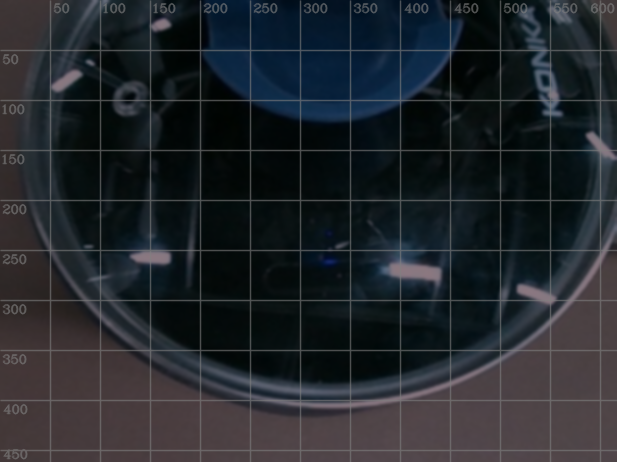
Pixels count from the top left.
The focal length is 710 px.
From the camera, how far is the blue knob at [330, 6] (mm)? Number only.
163
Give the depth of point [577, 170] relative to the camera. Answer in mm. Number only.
200
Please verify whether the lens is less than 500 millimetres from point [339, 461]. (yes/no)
Yes
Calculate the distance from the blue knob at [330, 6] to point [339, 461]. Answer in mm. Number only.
160
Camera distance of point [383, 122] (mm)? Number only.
195
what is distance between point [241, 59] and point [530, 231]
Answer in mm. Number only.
91
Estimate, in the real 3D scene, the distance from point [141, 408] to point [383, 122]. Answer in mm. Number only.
139
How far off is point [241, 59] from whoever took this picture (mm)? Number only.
160
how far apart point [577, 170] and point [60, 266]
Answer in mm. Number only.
144
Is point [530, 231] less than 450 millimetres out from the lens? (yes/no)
Yes
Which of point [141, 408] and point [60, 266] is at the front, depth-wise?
point [60, 266]
